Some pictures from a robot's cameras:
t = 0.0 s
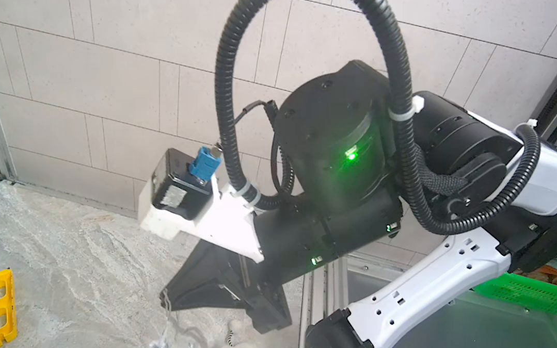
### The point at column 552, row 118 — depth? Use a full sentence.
The estimated depth of the point at column 552, row 118 from the camera is 57.2 cm.

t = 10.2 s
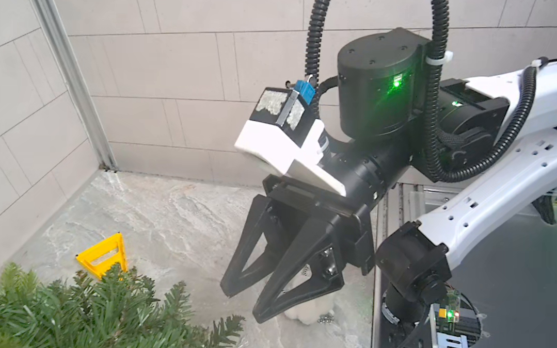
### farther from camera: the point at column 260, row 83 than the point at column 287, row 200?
Yes

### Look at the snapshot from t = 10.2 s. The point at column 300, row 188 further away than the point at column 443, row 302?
No

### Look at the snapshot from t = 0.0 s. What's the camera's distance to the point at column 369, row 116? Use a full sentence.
From the look of it, the point at column 369, row 116 is 20.5 cm from the camera.

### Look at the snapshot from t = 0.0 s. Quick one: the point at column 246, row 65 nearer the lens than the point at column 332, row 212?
No

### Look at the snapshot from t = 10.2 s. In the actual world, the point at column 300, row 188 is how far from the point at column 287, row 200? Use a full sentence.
In the real scene, the point at column 300, row 188 and the point at column 287, row 200 are separated by 1.6 cm, point to point.

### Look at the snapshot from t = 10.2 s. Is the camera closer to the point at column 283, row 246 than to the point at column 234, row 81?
Yes

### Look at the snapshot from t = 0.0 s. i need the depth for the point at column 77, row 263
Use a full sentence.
The depth of the point at column 77, row 263 is 59.2 cm.

